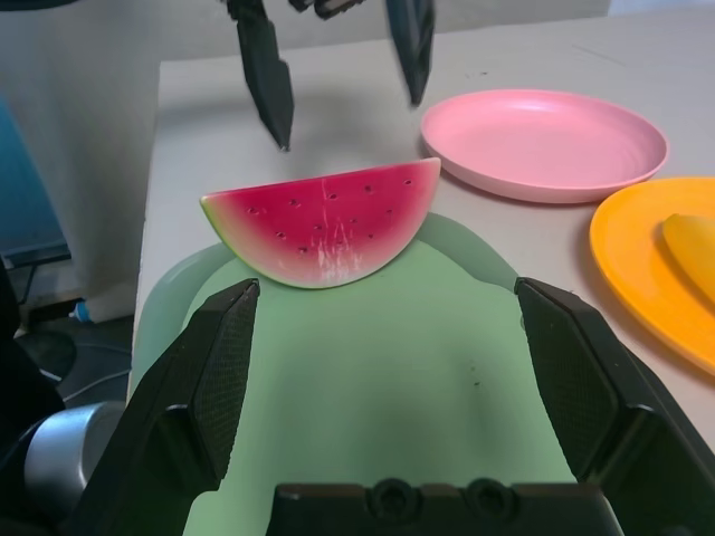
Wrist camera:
Q: How far back from the lens is the spot at pixel [463, 156]? Measure in centimeters.
A: about 37.0 centimeters
Q: What's the straight distance from the spot at pixel [49, 275] over to the spot at pixel [503, 38]? Measure in centimeters.
A: about 115.4 centimeters
Q: Which is farther out, the spot at pixel [503, 38] or the spot at pixel [417, 117]?
A: the spot at pixel [503, 38]
Q: Could you estimate how far the spot at pixel [288, 314] is from the camera? Measure in centimeters.
A: about 24.9 centimeters
Q: what is distance of the spot at pixel [49, 275] to the camera
Measure in centimeters.
A: about 111.1 centimeters
